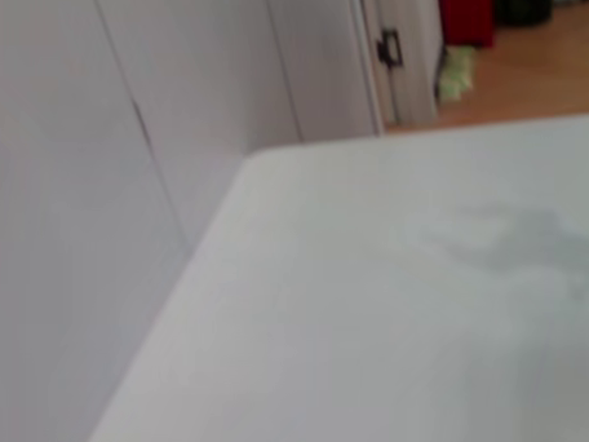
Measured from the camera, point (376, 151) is 0.909 meters away.
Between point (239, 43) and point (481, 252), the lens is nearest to point (481, 252).
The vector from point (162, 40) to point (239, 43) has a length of 0.222 meters.
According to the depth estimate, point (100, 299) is 0.637 meters from the camera.
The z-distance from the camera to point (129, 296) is 0.682 meters.
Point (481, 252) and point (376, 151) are 0.246 meters apart.
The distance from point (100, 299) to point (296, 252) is 0.208 meters.
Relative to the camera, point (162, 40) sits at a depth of 0.787 meters.
